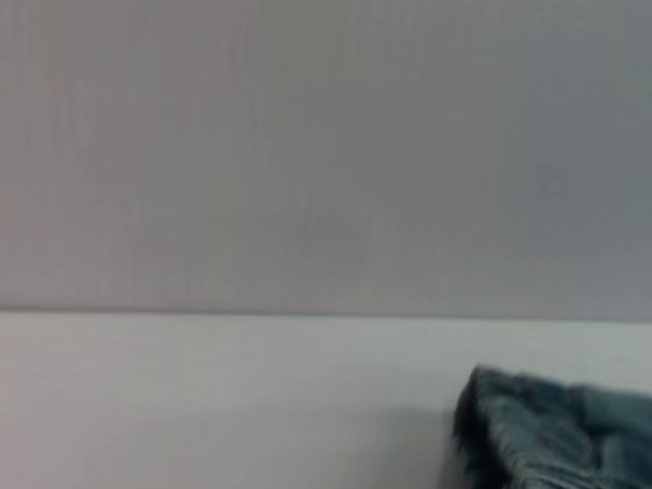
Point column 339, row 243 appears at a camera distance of 349 millimetres.
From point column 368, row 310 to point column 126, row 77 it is 153 millimetres.
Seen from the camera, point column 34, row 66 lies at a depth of 281 millimetres.
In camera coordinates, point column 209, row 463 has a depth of 318 millimetres.
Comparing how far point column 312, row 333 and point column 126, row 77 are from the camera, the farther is point column 312, row 333.
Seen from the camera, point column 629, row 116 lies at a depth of 323 millimetres.
